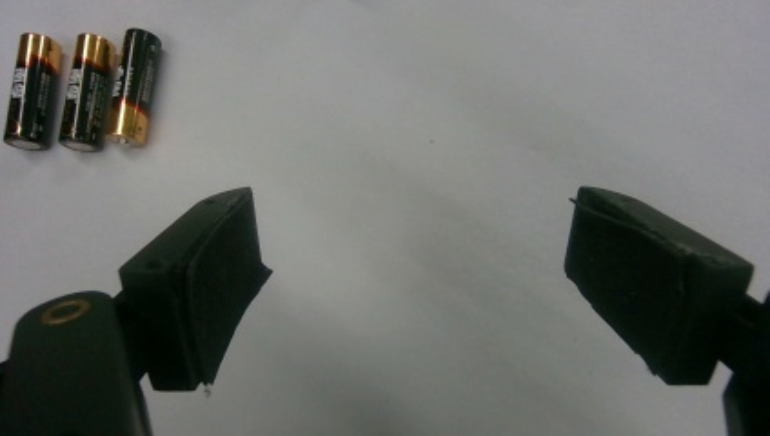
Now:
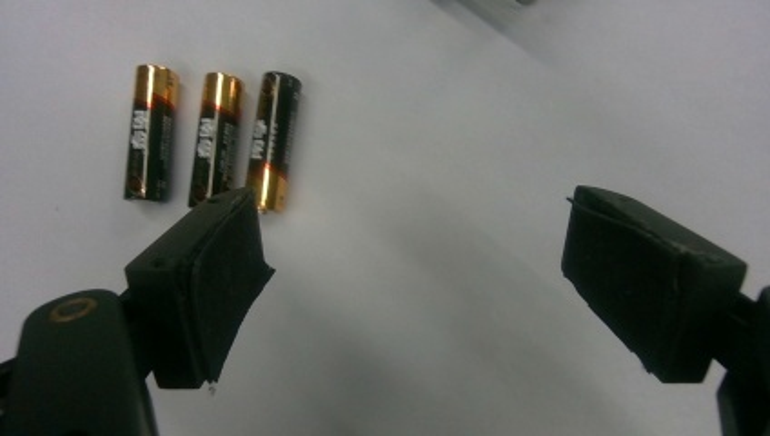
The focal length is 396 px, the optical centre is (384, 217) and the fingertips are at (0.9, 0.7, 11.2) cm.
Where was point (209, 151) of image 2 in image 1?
[76, 94]
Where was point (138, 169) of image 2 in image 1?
[15, 114]
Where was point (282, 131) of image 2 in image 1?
[138, 73]
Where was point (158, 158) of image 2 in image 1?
[36, 107]
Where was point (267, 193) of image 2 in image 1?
[124, 123]
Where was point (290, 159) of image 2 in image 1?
[150, 98]
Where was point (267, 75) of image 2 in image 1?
[127, 32]
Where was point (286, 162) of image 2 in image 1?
[143, 99]
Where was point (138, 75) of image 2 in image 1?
[21, 41]
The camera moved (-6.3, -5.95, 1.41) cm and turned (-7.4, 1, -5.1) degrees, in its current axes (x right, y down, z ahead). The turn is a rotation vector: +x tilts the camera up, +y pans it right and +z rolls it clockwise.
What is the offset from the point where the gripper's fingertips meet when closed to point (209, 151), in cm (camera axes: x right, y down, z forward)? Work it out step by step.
Same point in image 1: (76, 94)
Lens distortion: small
With the camera's turn undone = (76, 94) rotated by (7.4, -1, 5.1) degrees = (62, 3)
Disparity in y = 3 − 151 = -148 px
Pixels from centre = 3 − 217 = -214 px
Depth = (focal length × move down − pixels from centre × move ahead) / disparity = (396 × (-5.95) − (-214) × 1.41) / (-148) = (-2356.2 − (-301.74)) / (-148) = -2054.46 / (-148) = 13.9 cm
Right of the camera = (x − centre x) × depth / focal length = (209 − 384) × 13.9 / 396 = -6.1 cm
Down from the camera = (y − centre y) × depth / focal length = (151 − 217) × 13.9 / 396 = -2.3 cm
From the fingertips = (right, down, depth) − fingertips = (-6.1, -2.3, 13.9) − (0.9, 0.7, 11.2) = (-7.0, -3.0, 2.7) cm
Would closing now pinch that exact spot? no
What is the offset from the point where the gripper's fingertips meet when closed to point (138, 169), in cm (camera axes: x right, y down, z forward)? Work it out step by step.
Same point in image 1: (15, 114)
Lens distortion: small
With the camera's turn undone = (15, 114) rotated by (7.4, -1, 5.1) degrees = (-3, 19)
Disparity in y = 19 − 169 = -150 px
Pixels from centre = 19 − 217 = -198 px
Depth = (focal length × move down − pixels from centre × move ahead) / disparity = (396 × (-5.95) − (-198) × 1.41) / (-150) = (-2356.2 − (-279.18)) / (-150) = -2077.02 / (-150) = 13.8 cm
Right of the camera = (x − centre x) × depth / focal length = (138 − 384) × 13.8 / 396 = -8.6 cm
Down from the camera = (y − centre y) × depth / focal length = (169 − 217) × 13.8 / 396 = -1.7 cm
From the fingertips = (right, down, depth) − fingertips = (-8.6, -1.7, 13.8) − (0.9, 0.7, 11.2) = (-9.5, -2.4, 2.6) cm
Would closing now pinch that exact spot? no
